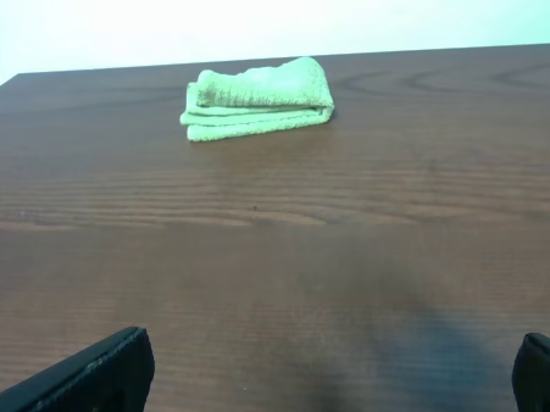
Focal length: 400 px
(1) Horizontal alignment with the duller green cloth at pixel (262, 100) requires moving which way, left or right? Answer in a sentence.
Solution: Horizontally, the duller green cloth is offset from the gripper to the left.
(2) What is the depth gap between the gripper fingertips and the duller green cloth, along the approach direction only? (Unit: cm) Answer in a sentence.
Solution: Along the tool axis, the duller green cloth sits beyond the tool tip by 36.9 cm.
